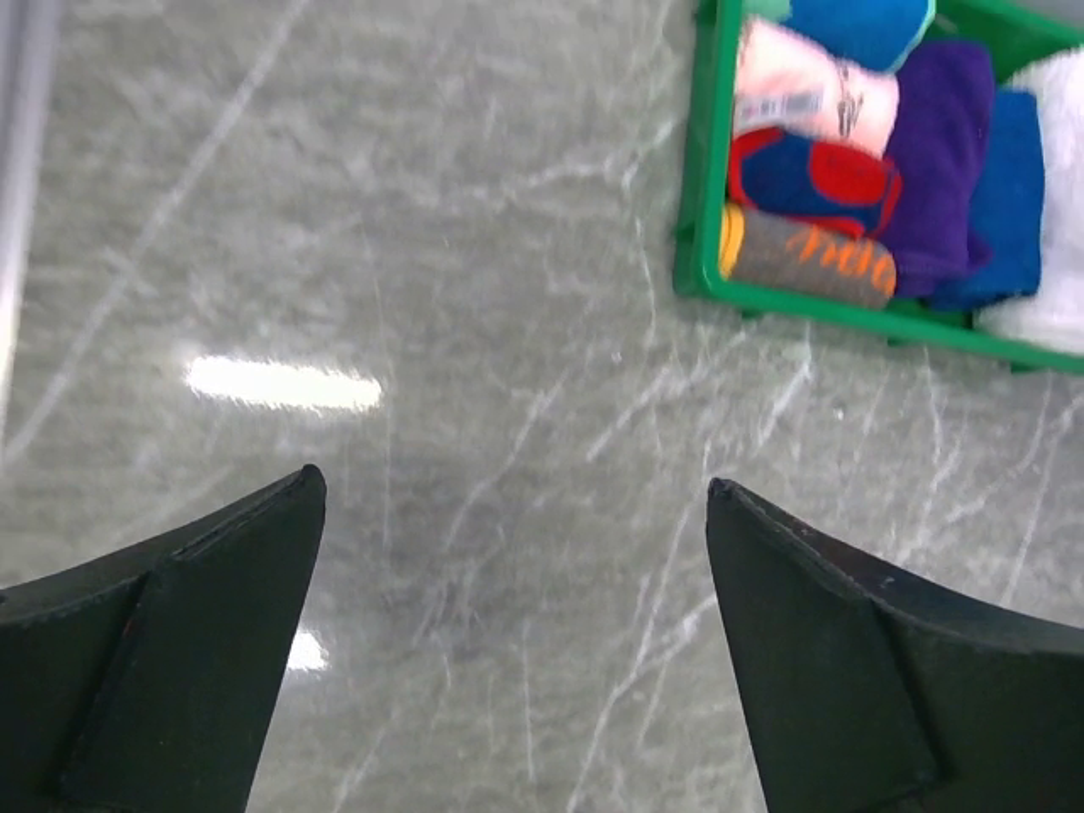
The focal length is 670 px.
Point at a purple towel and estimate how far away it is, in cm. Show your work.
Location: (939, 139)
Edge pixels: (933, 289), (941, 40)
Size in pixels = sqrt((941 - 933)^2 + (289 - 40)^2) = 249 px
Physical size: about 16.1 cm
Distance = focal length * physical size / size in pixels = 670 * 16.1 / 249 = 43.3 cm
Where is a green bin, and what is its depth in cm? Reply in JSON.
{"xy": [1018, 34], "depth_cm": 46.5}
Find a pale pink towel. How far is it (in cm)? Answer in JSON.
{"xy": [791, 85], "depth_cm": 40.7}
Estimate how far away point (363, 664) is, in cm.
37.1
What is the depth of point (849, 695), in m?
0.08
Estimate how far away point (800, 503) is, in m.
0.46
